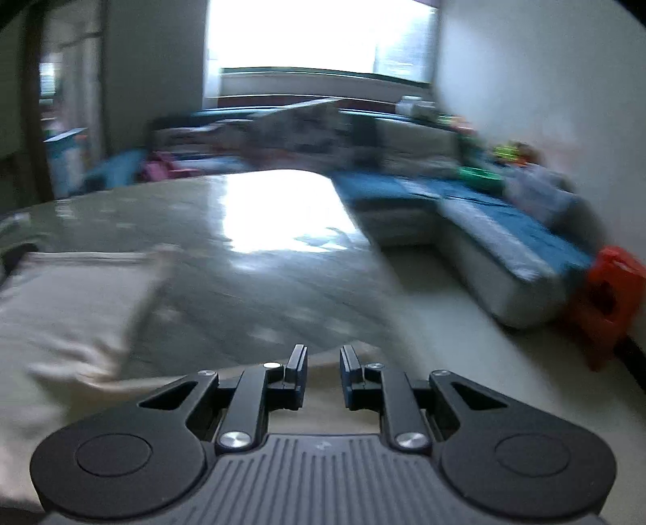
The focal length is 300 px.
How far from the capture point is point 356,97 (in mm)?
2393

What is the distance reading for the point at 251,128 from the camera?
1.661 metres

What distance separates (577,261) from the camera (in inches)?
42.15

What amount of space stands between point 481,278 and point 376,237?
0.600 meters

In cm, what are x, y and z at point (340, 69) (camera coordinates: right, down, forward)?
(16.6, -198.5, 232.0)

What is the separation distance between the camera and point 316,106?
168.0 cm

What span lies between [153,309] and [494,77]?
263.8cm

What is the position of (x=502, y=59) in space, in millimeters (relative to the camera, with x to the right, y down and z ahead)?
(1381, -1705, 1524)

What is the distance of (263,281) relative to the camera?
31.2cm

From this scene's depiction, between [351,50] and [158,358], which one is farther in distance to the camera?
[351,50]

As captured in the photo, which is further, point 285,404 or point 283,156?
point 283,156

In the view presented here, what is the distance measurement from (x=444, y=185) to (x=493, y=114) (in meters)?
0.911

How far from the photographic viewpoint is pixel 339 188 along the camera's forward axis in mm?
1547

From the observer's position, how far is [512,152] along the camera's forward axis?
64.05 inches

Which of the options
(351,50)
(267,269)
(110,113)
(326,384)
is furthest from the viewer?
(351,50)

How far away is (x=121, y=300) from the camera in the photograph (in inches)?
10.22

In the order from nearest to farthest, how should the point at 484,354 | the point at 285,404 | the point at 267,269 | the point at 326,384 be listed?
1. the point at 285,404
2. the point at 326,384
3. the point at 267,269
4. the point at 484,354

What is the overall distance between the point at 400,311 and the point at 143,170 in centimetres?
164.7

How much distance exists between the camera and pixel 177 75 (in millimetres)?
1487

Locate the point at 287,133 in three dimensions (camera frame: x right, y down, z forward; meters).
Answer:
(-0.225, -0.921, 1.708)

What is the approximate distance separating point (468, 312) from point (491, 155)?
125.2 centimetres

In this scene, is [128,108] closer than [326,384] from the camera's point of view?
No

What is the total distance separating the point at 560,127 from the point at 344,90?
6.070ft
